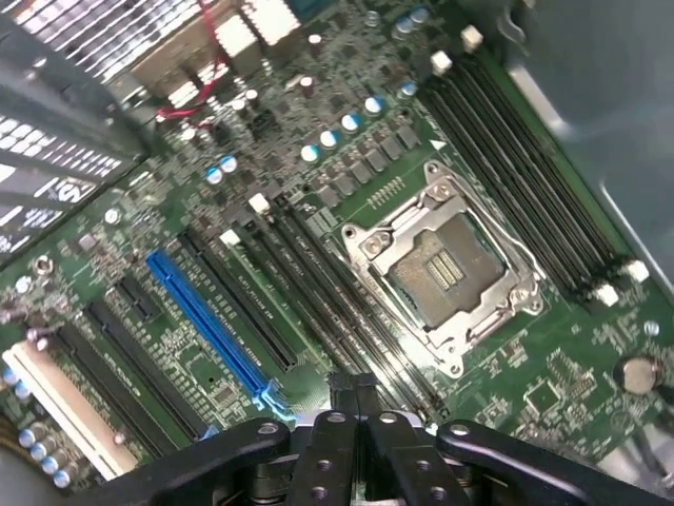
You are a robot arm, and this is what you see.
### please estimate depth for point (335, 489)
In inches, please.
2.9in.

### Point (463, 400) is how far from the camera? In inches, please.
9.0in.

### What is the distance between point (131, 180) and point (389, 249), measured point to point? In inches, please.
5.5in.

### What's the depth to point (277, 246)? In inches, please.
8.6in.

